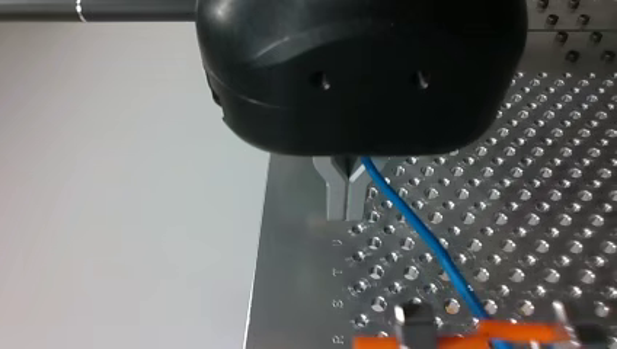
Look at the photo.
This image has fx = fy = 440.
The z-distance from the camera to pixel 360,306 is 9.8 inches.
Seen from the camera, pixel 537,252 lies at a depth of 10.5 inches.
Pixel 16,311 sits 10.6 inches from the camera.
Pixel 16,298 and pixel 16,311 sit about 0.4 inches from each other.
